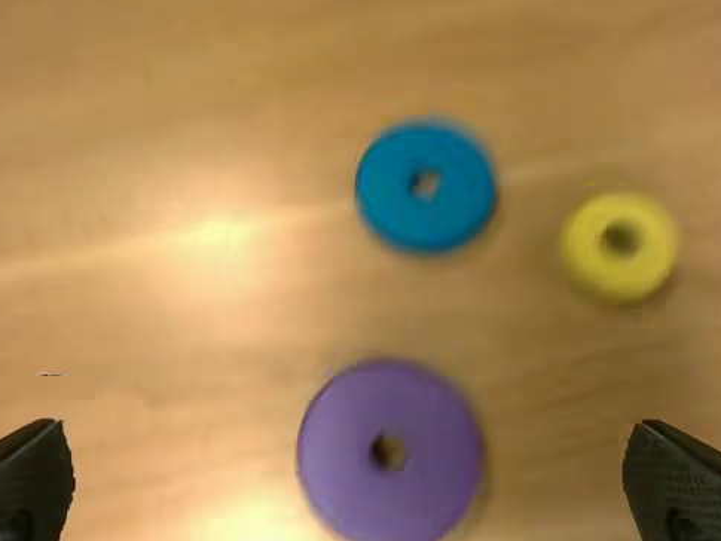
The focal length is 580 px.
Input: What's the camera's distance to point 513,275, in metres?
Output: Roughly 0.277m.
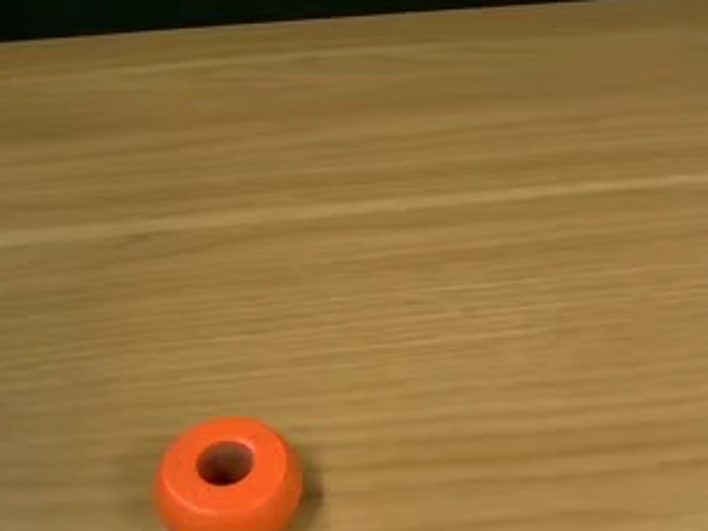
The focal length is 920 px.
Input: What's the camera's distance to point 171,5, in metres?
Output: Roughly 0.668m.
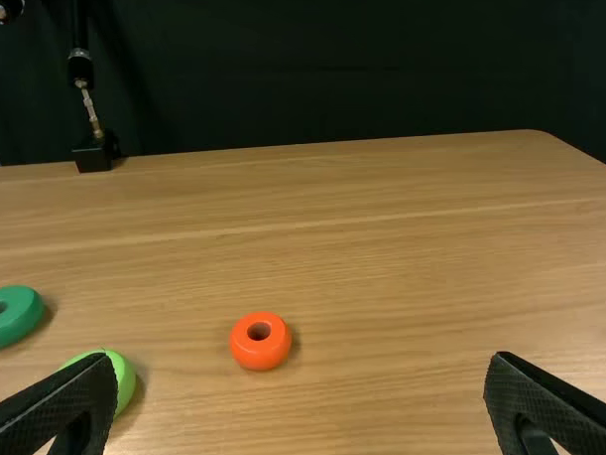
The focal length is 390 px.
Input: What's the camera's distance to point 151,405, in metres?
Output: Roughly 0.245m.
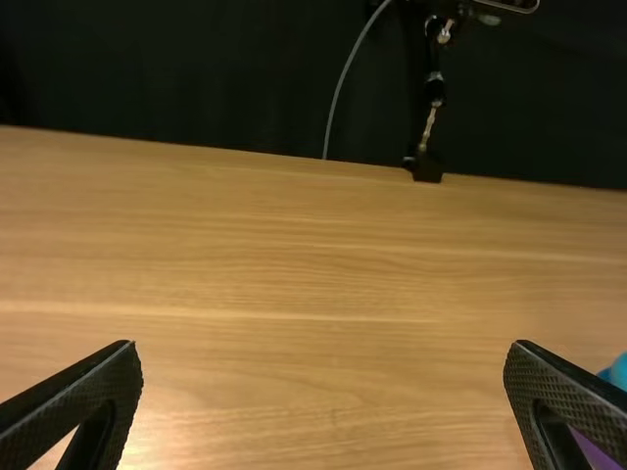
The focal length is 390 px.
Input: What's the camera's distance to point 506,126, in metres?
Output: Roughly 0.701m.
